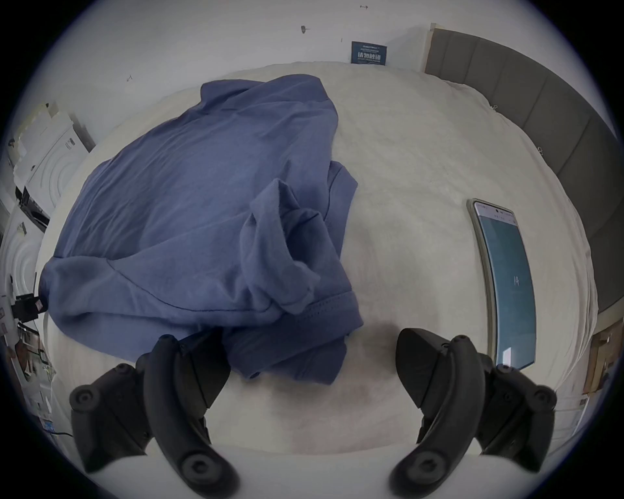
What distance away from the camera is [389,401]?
77mm

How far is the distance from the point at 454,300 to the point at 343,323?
0.084 m

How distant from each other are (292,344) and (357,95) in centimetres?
33.9

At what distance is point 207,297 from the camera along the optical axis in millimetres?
84

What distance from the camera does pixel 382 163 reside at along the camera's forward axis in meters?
0.149

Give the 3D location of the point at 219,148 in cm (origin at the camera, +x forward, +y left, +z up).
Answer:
(16.9, 10.3, 11.3)

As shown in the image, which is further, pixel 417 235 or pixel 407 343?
pixel 417 235

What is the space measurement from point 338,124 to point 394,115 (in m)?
0.096

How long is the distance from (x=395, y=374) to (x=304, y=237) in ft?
0.308

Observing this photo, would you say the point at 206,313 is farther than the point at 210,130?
No

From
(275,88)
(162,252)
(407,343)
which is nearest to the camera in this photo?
(407,343)

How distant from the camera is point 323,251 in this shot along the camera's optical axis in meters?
0.088

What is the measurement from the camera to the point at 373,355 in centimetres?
9.0

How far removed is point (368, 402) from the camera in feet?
0.255

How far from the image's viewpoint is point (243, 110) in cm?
18.9

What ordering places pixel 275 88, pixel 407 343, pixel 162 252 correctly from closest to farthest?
pixel 407 343 < pixel 162 252 < pixel 275 88

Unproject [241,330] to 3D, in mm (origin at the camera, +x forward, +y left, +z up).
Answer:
(82, 35, -40)

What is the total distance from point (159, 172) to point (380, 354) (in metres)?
0.287

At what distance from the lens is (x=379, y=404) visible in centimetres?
7.7

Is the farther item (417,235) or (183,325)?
(417,235)

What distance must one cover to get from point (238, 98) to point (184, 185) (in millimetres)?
156

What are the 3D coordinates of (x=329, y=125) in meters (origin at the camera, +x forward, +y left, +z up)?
(0.160, -0.018, 0.126)

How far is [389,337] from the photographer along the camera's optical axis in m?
0.093
